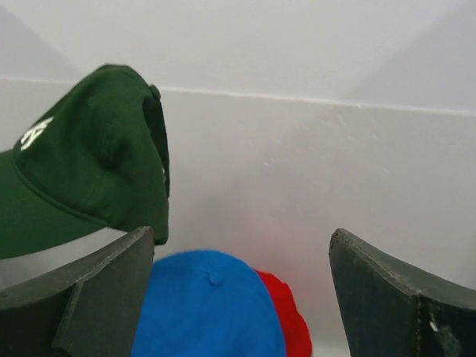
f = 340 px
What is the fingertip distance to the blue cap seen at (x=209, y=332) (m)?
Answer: 0.202 m, roughly.
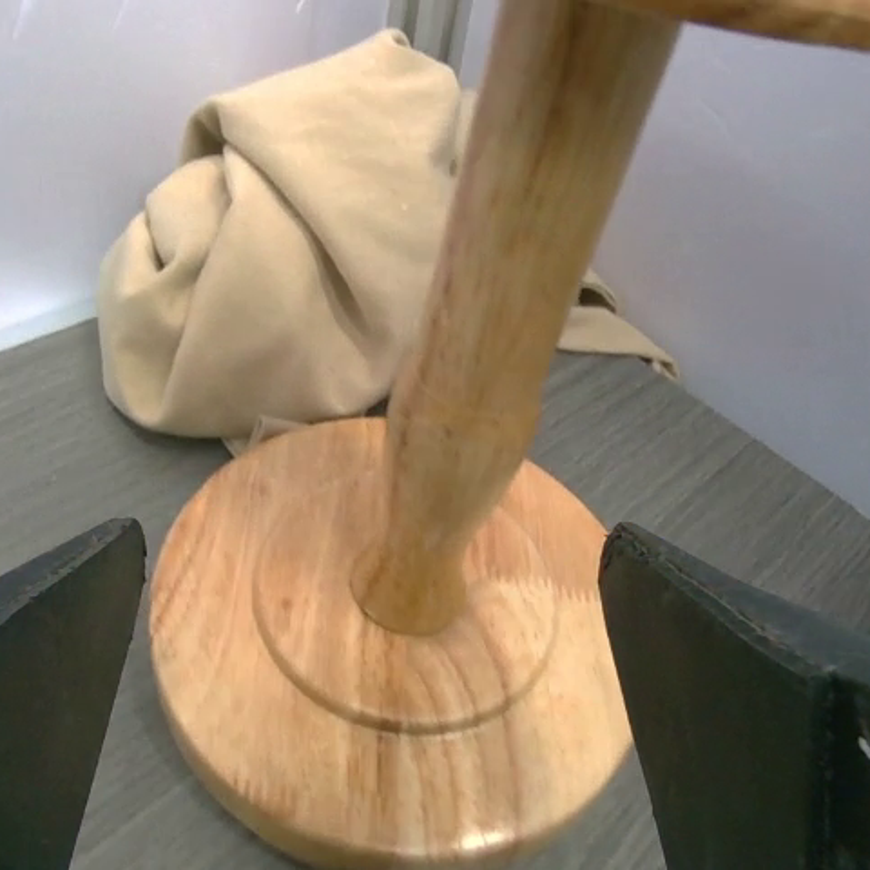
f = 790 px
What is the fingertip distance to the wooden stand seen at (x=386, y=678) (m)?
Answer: 0.080 m, roughly.
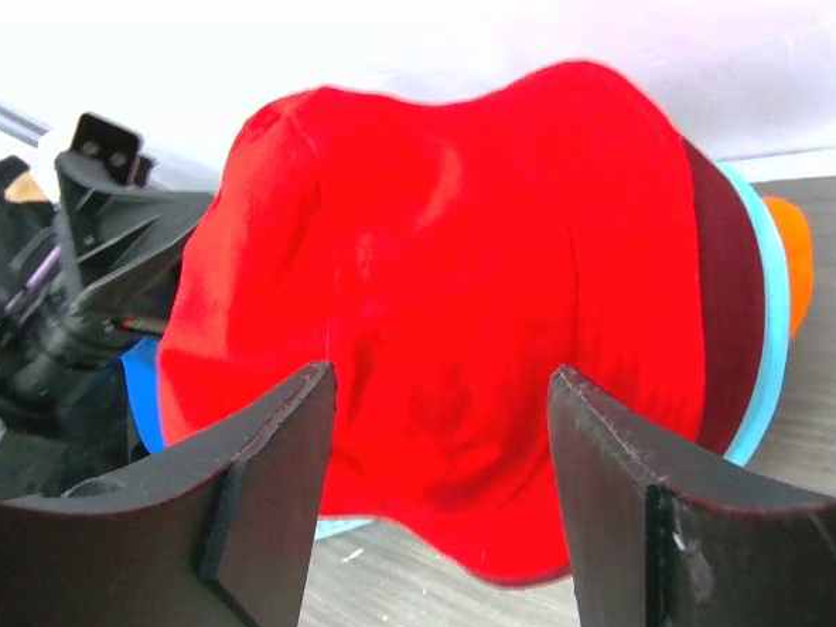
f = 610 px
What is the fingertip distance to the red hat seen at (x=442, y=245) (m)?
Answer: 0.045 m, roughly.
